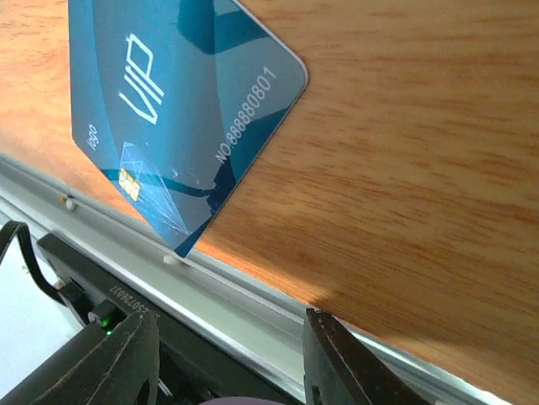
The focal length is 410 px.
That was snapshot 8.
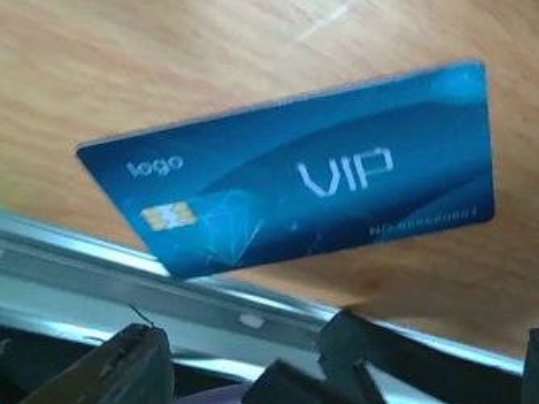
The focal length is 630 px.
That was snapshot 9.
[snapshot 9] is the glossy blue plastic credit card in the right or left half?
right

